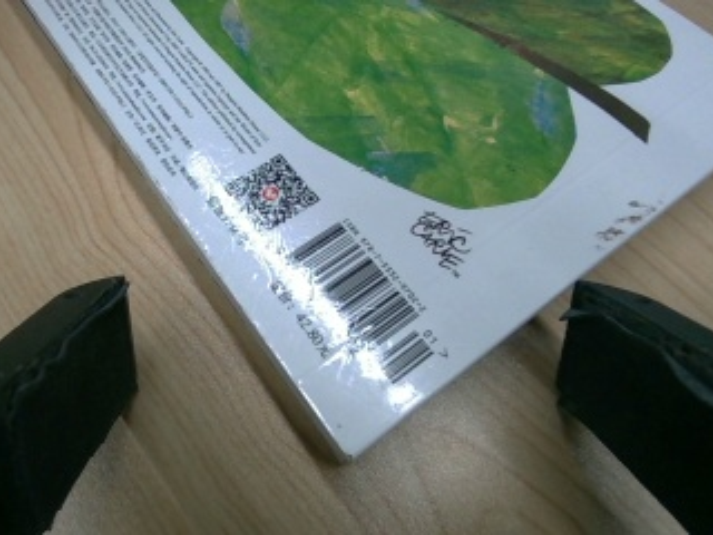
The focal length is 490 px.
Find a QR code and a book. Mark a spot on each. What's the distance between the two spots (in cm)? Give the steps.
QR code: at (272, 192), depth ≈ 9.2 cm
Book: at (406, 154), depth ≈ 9.3 cm
Gap across the image ≈ 2.7 cm
Depth gap = 9.3 − 9.2 = 0.1 cm
Total distance = √(gap across the image² + depth gap²) = √(2.7² + 0.1²) = 2.7 cm
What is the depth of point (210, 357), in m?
0.101
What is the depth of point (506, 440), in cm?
9.4
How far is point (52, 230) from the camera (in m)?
0.113
